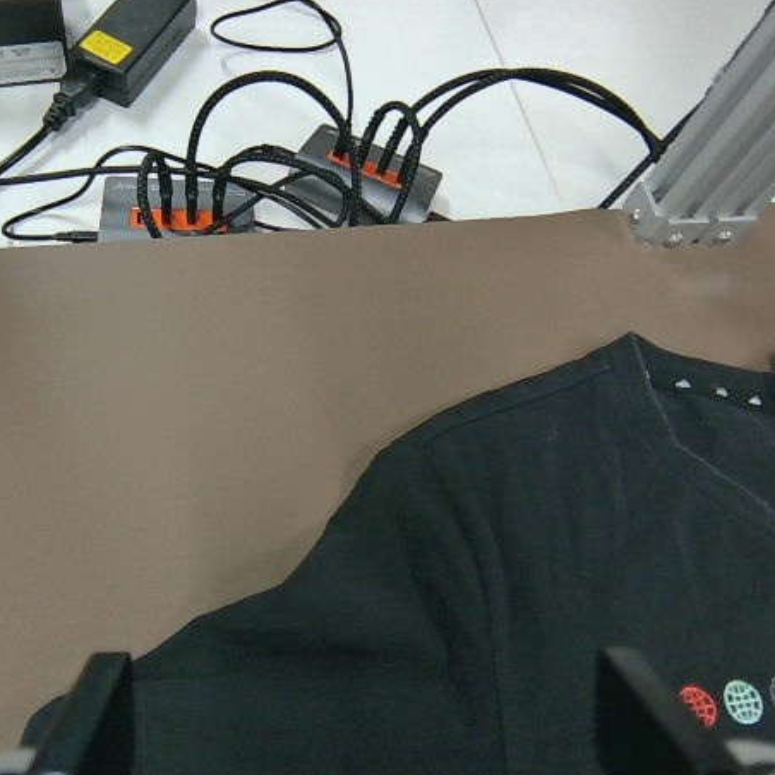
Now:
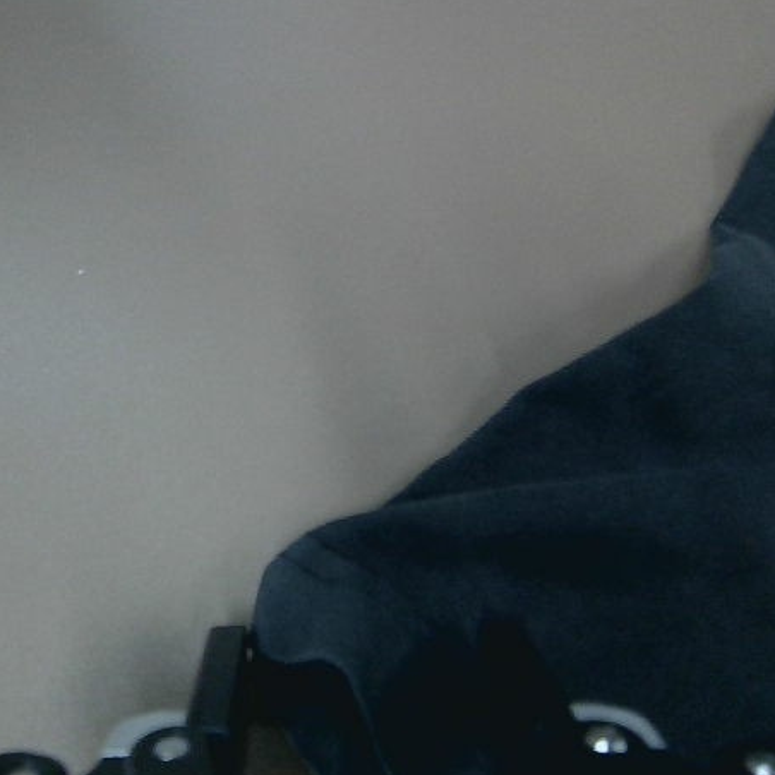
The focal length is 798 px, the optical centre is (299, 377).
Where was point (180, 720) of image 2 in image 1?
on the gripper
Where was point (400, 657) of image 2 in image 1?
out of view
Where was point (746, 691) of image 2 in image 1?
out of view
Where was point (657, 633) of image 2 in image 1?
out of view
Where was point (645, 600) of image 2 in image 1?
out of view
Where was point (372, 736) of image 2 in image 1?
out of view
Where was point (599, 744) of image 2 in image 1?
out of view
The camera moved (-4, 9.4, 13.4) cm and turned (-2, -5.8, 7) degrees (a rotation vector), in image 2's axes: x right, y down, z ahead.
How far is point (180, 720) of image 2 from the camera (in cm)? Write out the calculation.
Match in image 1: it moves with the camera, so can't triangulate
Depth ~ 11.7 cm
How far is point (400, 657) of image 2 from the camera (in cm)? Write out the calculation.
Match in image 1: out of view, so can't triangulate
Depth ~ 15.4 cm
